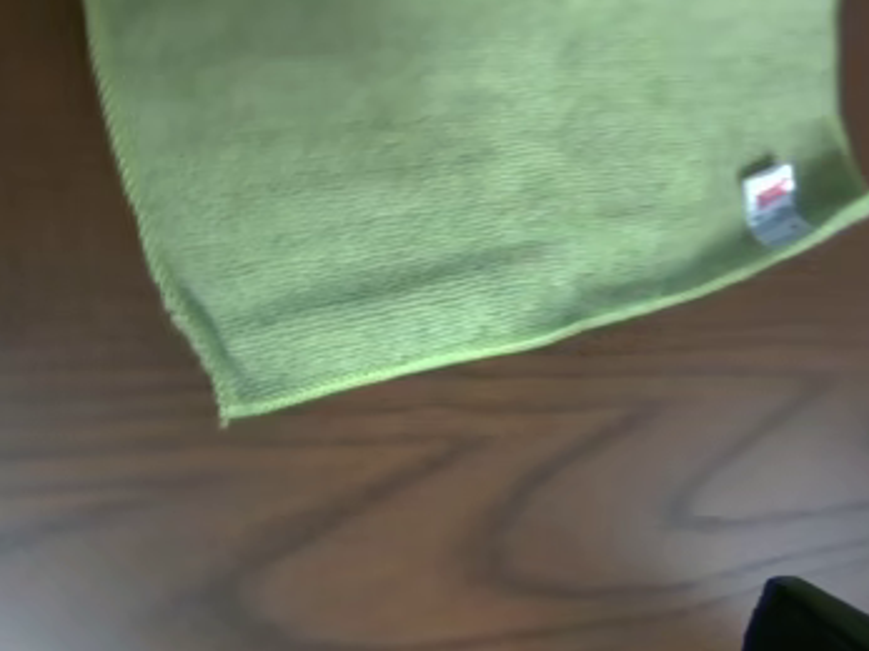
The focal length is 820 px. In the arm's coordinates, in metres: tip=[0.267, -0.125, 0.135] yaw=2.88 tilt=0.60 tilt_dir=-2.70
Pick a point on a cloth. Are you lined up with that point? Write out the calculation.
Cloth: pixel (459, 76)
Where the gripper would land if lowered vertically: (99, 407)
Offset right in the image ≈ 0.114 m
Offset up in the image ≈ 0.101 m
Image right, in the arm's axes = (cos(yaw), sin(yaw)) = (cos(2.88), sin(2.88)) = (-0.966, 0.259)
Image up, in the arm's axes = (-sin(yaw), cos(yaw)) = (-0.259, -0.966)
Move = offset right × image right + offset up × image up = 0.114 × (-0.966, 0.259) + 0.101 × (-0.259, -0.966) = (-0.136, -0.068) m
Target = tip + move = (0.267, -0.125) + (-0.136, -0.068) = (0.131, -0.193) m
Length of the move = √((-0.136)² + (-0.068)²) = 0.152 m
Lined up (within 0.02 m)? 0.152 ≥ 0.02, so no
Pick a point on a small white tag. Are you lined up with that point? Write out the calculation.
Small white tag: pixel (777, 226)
Where the gripper would land if lowered vertically: (99, 407)
Offset right in the image ≈ 0.262 m
Offset up in the image ≈ 0.056 m
Image right, in the arm's axes = (cos(yaw), sin(yaw)) = (cos(2.88), sin(2.88)) = (-0.966, 0.259)
Image up, in the arm's axes = (-sin(yaw), cos(yaw)) = (-0.259, -0.966)
Move = offset right × image right + offset up × image up = 0.262 × (-0.966, 0.259) + 0.056 × (-0.259, -0.966) = (-0.268, 0.014) m
Target = tip + move = (0.267, -0.125) + (-0.268, 0.014) = (-0.001, -0.111) m
Length of the move = √((-0.268)² + 0.014²) = 0.268 m
Lined up (within 0.02 m)? 0.268 ≥ 0.02, so no
